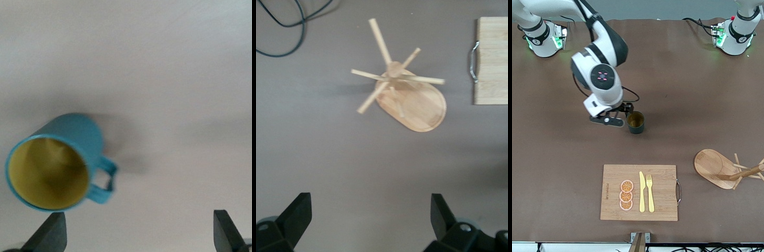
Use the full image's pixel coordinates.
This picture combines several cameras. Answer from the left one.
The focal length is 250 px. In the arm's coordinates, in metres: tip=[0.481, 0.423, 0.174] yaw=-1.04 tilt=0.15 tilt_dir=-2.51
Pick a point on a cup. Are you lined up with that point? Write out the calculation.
Cup: pixel (54, 163)
Spot straight below the gripper: (145, 136)
Offset right in the picture ≈ -0.109 m
Offset up in the picture ≈ -0.021 m
Picture right, in the arm's axes = (cos(yaw), sin(yaw)) = (cos(-1.04), sin(-1.04)) = (0.506, -0.862)
Picture up, in the arm's axes = (-sin(yaw), cos(yaw)) = (0.862, 0.506)
Move = offset right × picture right + offset up × picture up = -0.109 × (0.506, -0.862) + (-0.021) × (0.862, 0.506) = (-0.073, 0.083) m
Goal = tip + move = (0.481, 0.423) + (-0.073, 0.083) = (0.408, 0.506) m
Length of the move = √((-0.073)² + 0.083²) = 0.111 m
Lined up (within 0.02 m)? 0.111 ≥ 0.02, so no
